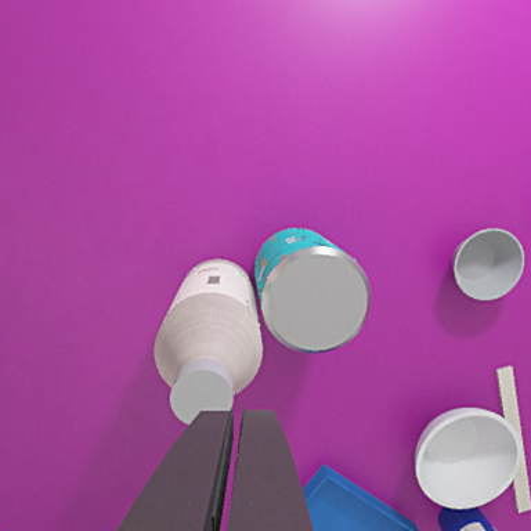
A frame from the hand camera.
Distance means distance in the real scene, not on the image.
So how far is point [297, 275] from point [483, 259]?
8.6 in
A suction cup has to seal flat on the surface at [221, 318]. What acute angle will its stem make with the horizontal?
28°
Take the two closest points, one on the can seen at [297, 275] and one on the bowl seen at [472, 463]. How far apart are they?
6.0 in
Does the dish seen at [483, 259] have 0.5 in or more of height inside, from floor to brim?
yes
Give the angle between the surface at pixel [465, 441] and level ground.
0°
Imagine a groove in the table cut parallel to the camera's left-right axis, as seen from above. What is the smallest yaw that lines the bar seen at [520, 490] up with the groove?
75°
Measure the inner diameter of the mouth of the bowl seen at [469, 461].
3.7 in
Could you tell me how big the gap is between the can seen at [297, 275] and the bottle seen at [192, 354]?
0.2 in
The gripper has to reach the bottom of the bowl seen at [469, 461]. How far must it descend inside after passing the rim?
1.3 in
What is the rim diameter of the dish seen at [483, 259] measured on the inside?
2.4 in
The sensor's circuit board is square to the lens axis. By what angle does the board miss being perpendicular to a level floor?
78°
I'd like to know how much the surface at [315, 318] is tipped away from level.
0°
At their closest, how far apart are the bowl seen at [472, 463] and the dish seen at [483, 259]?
4.0 in
